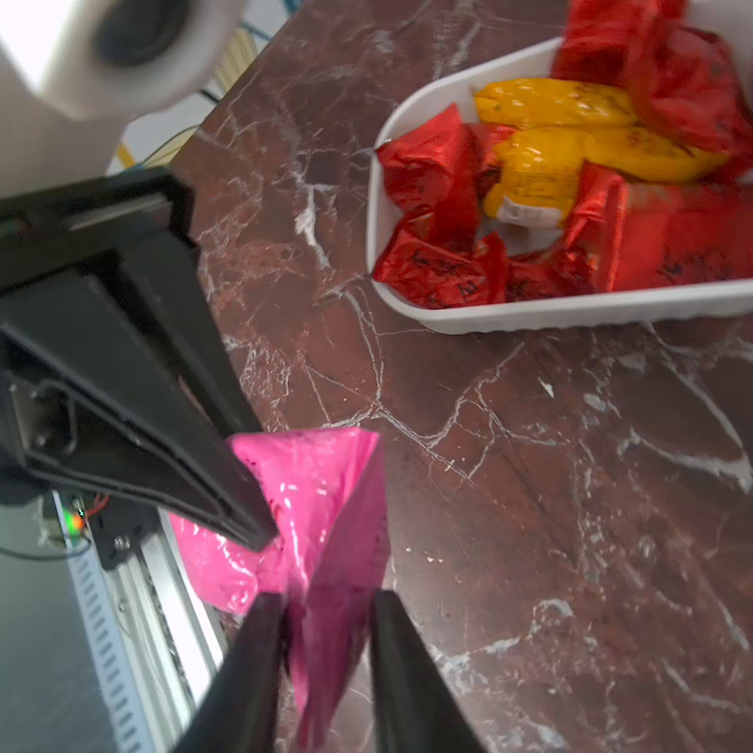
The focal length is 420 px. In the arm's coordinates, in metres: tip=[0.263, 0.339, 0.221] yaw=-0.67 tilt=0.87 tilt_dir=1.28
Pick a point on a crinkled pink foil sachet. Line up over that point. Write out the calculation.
Crinkled pink foil sachet: pixel (319, 482)
Spot straight below the gripper: (326, 612)
Error right in the picture: about 0.002 m
Error up in the picture: about 0.025 m
Picture right, in the arm's axes = (cos(yaw), sin(yaw)) = (cos(-0.67), sin(-0.67)) = (0.784, -0.621)
Picture up, in the arm's axes = (-sin(yaw), cos(yaw)) = (0.621, 0.784)
Move = error right * picture right + error up * picture up = 0.002 * (0.784, -0.621) + 0.025 * (0.621, 0.784) = (0.017, 0.018) m
New position = tip + move = (0.263, 0.339) + (0.017, 0.018) = (0.280, 0.357) m
Distance to move = sqrt(0.017^2 + 0.018^2) = 0.025 m
Already lined up (within 0.02 m)? 0.025 >= 0.02, so no
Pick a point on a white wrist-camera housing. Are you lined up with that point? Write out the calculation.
White wrist-camera housing: pixel (71, 64)
Spot straight below the gripper: (326, 612)
Error right in the picture: about -0.015 m
Error up in the picture: about 0.081 m
Picture right, in the arm's axes = (cos(yaw), sin(yaw)) = (cos(-0.67), sin(-0.67)) = (0.784, -0.621)
Picture up, in the arm's axes = (-sin(yaw), cos(yaw)) = (0.621, 0.784)
Move = error right * picture right + error up * picture up = -0.015 * (0.784, -0.621) + 0.081 * (0.621, 0.784) = (0.039, 0.073) m
New position = tip + move = (0.263, 0.339) + (0.039, 0.073) = (0.302, 0.412) m
Distance to move = sqrt(0.039^2 + 0.073^2) = 0.083 m
Lined up (within 0.02 m)? 0.083 >= 0.02, so no
